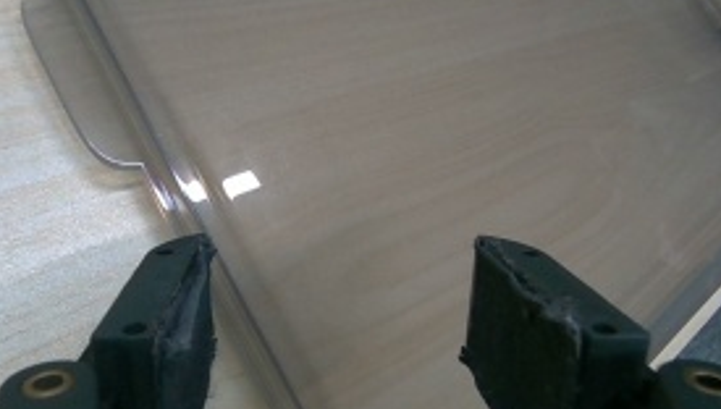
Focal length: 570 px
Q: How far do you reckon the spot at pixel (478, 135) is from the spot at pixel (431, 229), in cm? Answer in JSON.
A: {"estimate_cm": 4.4}
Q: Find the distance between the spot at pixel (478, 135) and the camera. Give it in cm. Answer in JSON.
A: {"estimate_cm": 17.3}
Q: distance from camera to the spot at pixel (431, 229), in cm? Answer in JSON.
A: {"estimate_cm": 14.2}
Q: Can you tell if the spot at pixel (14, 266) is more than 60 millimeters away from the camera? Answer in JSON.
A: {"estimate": true}
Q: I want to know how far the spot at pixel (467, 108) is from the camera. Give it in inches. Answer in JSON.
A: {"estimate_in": 6.9}
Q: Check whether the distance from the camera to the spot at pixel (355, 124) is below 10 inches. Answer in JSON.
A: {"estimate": true}
